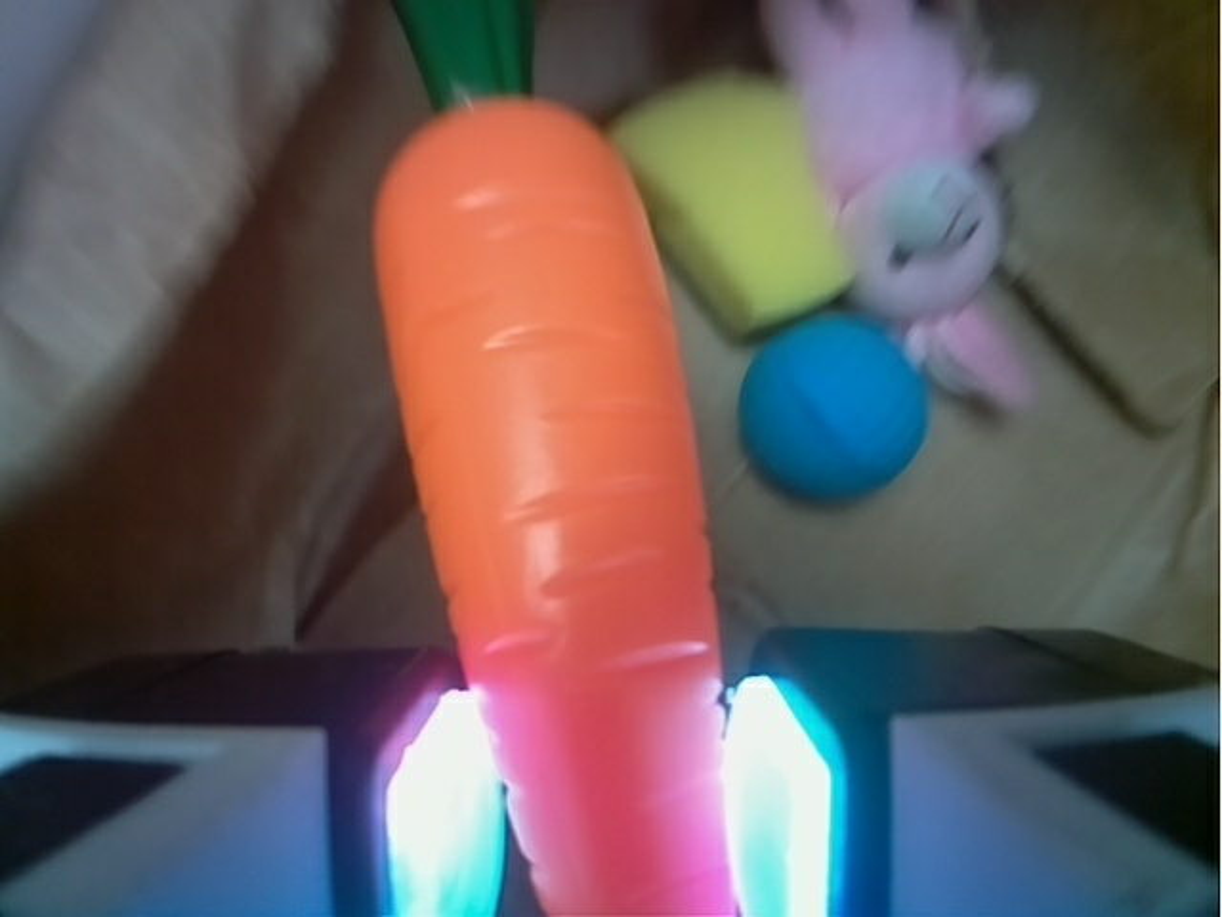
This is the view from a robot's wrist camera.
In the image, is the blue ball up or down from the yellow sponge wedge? down
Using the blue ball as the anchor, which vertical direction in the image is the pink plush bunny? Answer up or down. up
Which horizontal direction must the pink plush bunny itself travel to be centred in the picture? left
